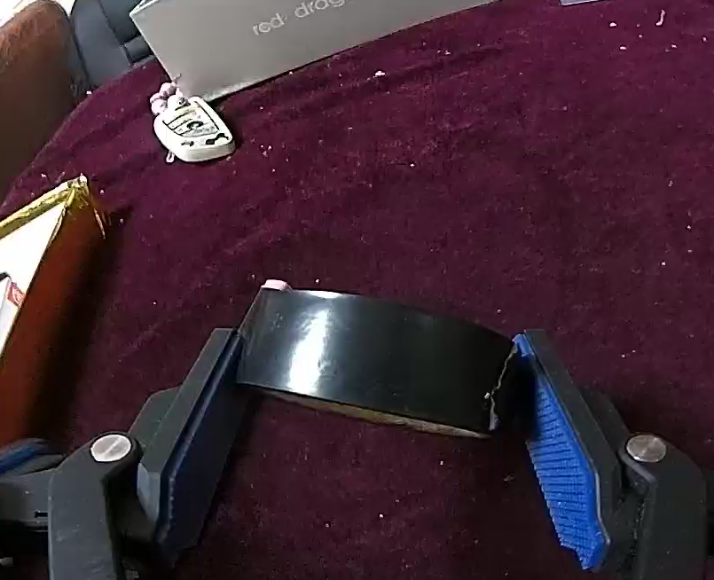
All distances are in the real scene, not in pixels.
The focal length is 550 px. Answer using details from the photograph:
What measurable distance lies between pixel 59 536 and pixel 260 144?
306 millimetres

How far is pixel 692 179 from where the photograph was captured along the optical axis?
17.6 cm

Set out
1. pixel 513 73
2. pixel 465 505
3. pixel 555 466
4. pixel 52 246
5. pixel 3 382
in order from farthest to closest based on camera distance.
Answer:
pixel 52 246 > pixel 513 73 > pixel 3 382 > pixel 465 505 > pixel 555 466

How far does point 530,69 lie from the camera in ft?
0.861

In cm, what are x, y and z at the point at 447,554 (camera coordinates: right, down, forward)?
(2.5, 7.6, 14.1)

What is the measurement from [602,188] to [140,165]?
1.134ft

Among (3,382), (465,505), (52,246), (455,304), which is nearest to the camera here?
(465,505)

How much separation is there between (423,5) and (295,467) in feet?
0.979

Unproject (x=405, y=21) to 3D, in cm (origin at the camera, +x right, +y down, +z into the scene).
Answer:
(3.3, -18.2, 34.0)

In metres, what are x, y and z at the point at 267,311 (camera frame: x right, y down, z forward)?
(-0.017, 0.004, 0.105)

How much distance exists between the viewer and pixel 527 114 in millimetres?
242

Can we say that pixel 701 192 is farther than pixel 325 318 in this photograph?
Yes

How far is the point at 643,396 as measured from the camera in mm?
142

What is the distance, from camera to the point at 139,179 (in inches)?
15.38

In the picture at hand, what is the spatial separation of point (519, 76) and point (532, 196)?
0.093m

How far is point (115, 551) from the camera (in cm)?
6.0

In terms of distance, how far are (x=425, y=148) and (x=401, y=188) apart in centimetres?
2.8

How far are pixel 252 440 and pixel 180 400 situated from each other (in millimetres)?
111

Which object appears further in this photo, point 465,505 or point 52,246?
point 52,246

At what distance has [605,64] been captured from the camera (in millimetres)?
238

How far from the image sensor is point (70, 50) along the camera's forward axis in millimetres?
1432

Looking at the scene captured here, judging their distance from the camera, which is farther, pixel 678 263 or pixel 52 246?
pixel 52 246

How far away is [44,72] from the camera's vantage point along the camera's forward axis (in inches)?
56.71
